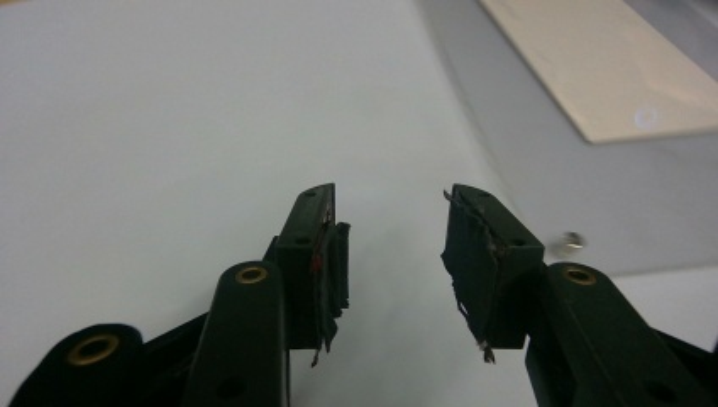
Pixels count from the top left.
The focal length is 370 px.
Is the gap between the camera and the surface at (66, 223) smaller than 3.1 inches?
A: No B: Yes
A
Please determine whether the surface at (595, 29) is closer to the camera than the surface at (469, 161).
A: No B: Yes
A
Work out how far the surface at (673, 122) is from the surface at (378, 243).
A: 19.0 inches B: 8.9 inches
B
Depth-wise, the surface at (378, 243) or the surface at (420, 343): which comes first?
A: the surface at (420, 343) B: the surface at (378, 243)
A
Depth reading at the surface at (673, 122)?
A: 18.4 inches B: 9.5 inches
B
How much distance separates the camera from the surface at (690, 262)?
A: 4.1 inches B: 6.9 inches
B
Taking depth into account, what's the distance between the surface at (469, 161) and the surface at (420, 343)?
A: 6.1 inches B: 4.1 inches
B
